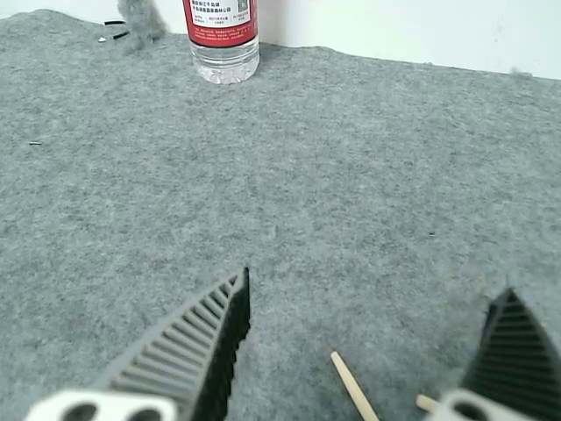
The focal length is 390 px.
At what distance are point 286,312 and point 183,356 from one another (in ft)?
0.426

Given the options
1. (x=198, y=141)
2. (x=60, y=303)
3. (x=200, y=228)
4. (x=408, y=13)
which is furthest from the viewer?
(x=408, y=13)

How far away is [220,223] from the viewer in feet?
0.823

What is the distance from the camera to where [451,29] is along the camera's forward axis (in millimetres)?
357

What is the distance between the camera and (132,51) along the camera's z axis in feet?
1.324

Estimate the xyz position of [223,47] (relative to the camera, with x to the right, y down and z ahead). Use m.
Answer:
(-0.046, -0.138, 0.337)

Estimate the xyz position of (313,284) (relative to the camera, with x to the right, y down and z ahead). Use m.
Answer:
(0.019, 0.041, 0.221)

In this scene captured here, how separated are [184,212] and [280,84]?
0.545 feet

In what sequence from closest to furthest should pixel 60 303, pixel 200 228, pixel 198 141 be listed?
pixel 60 303
pixel 200 228
pixel 198 141

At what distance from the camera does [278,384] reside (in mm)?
185

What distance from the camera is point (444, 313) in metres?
0.209

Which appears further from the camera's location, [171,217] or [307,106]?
[307,106]

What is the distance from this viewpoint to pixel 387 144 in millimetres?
303

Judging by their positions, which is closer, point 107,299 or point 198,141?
point 107,299

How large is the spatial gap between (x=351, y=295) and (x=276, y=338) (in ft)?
0.155

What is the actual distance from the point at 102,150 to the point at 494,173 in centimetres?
28.7

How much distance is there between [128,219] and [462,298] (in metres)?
0.203

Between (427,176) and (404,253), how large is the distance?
2.84 inches

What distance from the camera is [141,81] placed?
0.367m

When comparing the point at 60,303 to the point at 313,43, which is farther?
the point at 313,43

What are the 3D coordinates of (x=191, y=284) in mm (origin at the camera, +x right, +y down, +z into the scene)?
(-49, 41, 221)

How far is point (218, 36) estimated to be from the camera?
0.329 meters

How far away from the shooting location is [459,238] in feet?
0.794
